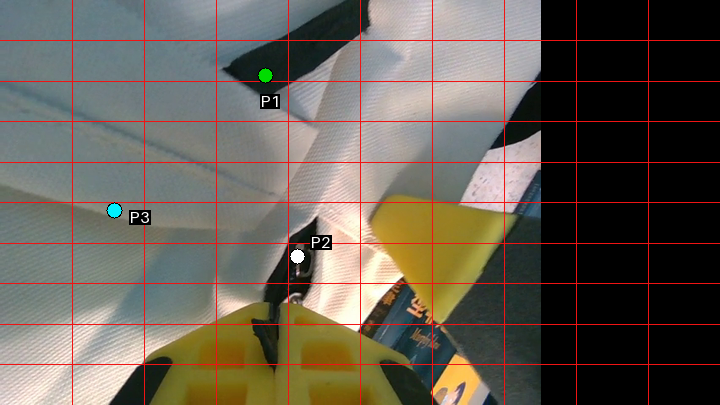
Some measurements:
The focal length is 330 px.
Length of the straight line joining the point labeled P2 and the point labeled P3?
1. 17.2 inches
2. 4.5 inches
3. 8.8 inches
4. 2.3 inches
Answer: 4
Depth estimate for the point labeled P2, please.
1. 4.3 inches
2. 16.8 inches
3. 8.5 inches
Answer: 1
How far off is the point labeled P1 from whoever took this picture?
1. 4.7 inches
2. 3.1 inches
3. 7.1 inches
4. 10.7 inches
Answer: 2
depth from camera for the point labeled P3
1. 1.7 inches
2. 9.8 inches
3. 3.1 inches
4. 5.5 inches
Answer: 3
